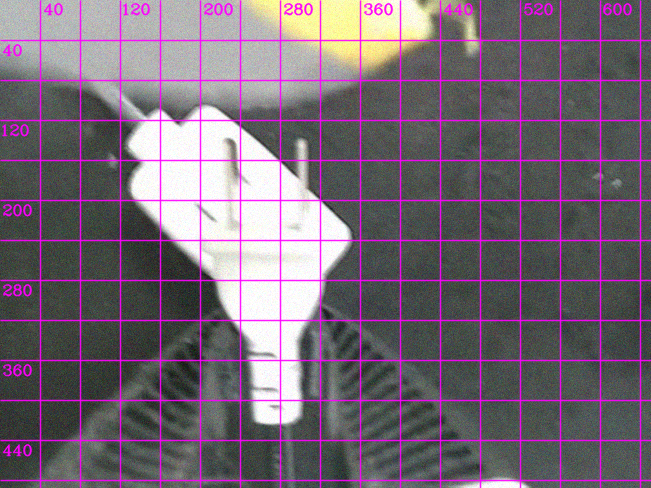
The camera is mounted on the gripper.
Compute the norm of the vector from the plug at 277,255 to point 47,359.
approximately 7.4cm

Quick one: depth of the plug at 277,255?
approximately 10.8cm

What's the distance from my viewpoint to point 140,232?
approximately 15.2cm

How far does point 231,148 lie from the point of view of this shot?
approximately 11.7cm

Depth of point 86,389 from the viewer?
approximately 14.8cm

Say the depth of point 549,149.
approximately 18.7cm

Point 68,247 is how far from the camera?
approximately 14.8cm

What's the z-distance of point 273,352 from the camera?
approximately 11.5cm

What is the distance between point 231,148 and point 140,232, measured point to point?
approximately 4.8cm

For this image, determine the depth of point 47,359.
approximately 14.5cm

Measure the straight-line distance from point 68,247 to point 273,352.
approximately 6.6cm

